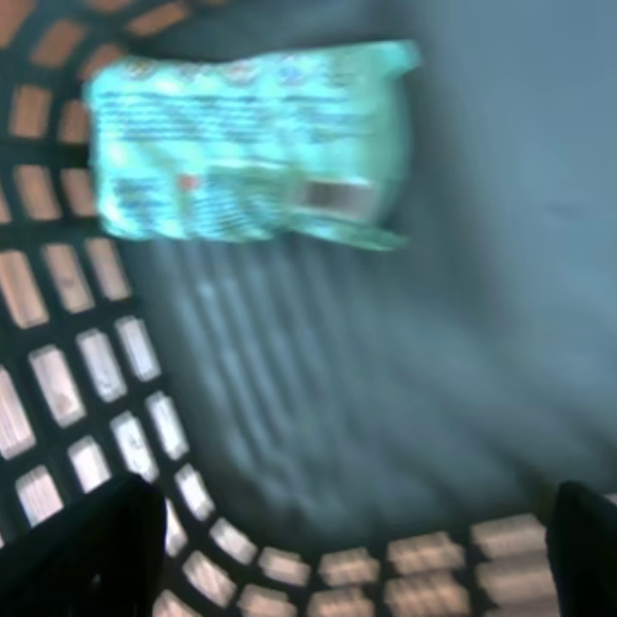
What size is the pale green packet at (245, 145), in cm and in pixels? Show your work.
Real size: about 12.2 cm
Opposite edges: (91, 145), (408, 145)
Size in the image = 408 - 91 = 317 px
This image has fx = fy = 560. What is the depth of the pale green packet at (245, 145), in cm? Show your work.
Depth = focal length * real size / size in the image = 560 * 12.2 / 317 = 21.6 cm
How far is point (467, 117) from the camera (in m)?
0.221
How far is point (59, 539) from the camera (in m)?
0.069
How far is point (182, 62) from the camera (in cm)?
20.3
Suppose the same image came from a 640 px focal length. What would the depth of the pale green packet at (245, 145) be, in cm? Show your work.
Depth = focal length * real size / size in the image = 640 * 12.2 / 317 = 24.6 cm
